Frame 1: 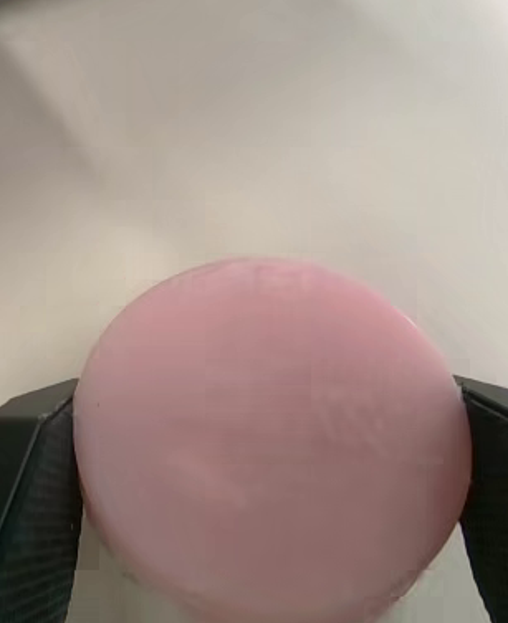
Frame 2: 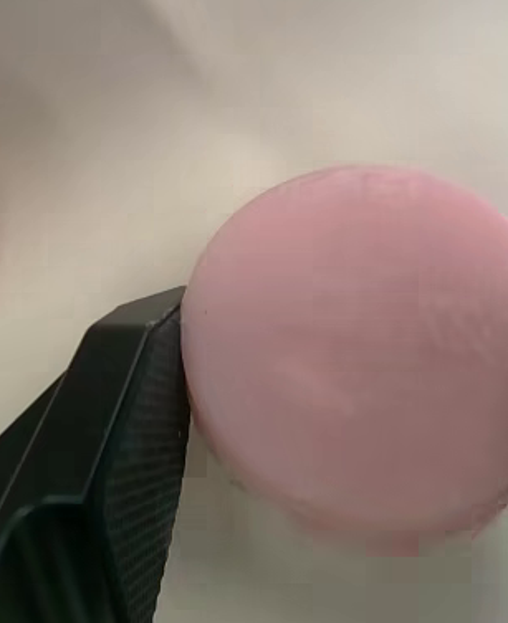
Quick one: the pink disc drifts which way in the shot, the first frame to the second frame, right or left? Right.
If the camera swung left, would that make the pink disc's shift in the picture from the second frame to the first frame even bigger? No.
